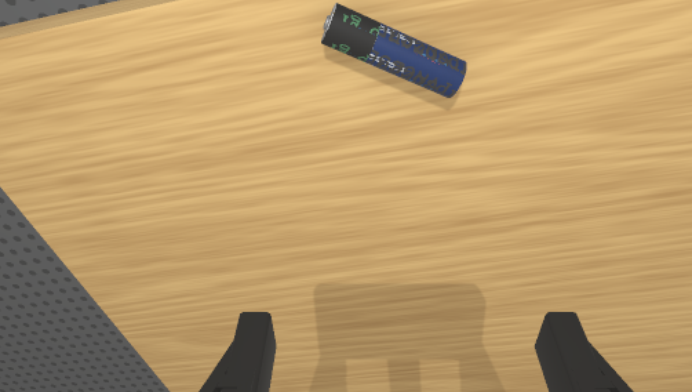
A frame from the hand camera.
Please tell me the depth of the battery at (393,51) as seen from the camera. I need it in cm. Estimated at 21.7 cm.
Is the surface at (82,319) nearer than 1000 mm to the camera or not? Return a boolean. false
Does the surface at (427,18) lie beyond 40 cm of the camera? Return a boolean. false
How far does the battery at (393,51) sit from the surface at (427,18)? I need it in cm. approx 2.5 cm
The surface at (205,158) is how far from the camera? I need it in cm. Depth: 27.9 cm.
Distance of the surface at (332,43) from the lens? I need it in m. Its depth is about 0.217 m.
